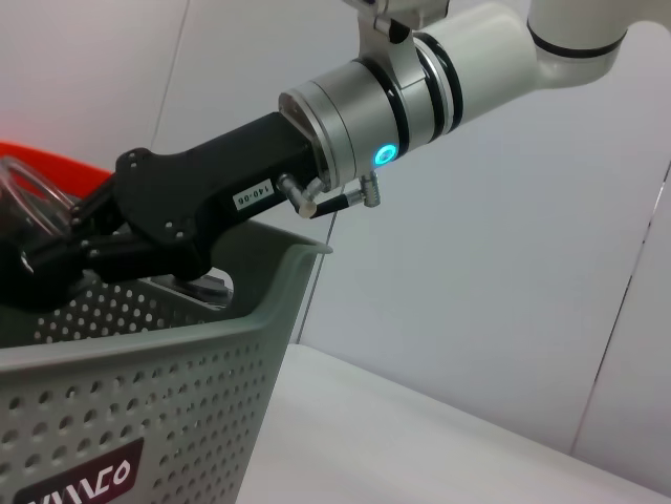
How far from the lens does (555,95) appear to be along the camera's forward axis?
0.801m

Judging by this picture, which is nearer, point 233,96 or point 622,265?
point 233,96

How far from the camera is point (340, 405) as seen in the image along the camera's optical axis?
694 mm

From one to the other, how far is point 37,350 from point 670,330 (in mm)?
769

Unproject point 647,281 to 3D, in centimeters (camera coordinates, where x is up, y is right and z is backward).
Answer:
(-3.2, 38.4, -77.8)

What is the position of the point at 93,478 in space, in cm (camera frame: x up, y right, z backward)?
(-7.7, -8.1, -22.3)

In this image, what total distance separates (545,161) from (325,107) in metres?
0.541

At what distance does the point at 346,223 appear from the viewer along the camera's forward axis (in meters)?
0.895

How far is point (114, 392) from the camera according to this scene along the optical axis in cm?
22.0

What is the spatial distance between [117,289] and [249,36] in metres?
0.310

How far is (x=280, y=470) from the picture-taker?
0.498 m

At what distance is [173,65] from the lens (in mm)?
551

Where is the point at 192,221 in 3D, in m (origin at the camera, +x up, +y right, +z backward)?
(0.017, -0.069, -0.322)

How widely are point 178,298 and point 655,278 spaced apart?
0.605 meters

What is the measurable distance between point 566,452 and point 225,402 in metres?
0.636

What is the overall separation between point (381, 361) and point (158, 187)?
1.979ft

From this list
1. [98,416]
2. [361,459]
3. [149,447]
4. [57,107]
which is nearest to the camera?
[98,416]

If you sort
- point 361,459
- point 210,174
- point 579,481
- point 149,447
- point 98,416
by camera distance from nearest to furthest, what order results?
point 98,416 → point 149,447 → point 210,174 → point 361,459 → point 579,481

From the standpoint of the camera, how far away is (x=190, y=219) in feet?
1.057

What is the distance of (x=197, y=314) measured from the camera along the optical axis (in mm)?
417

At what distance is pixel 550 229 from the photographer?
80.9 cm

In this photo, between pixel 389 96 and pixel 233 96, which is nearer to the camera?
pixel 389 96

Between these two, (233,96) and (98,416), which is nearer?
(98,416)
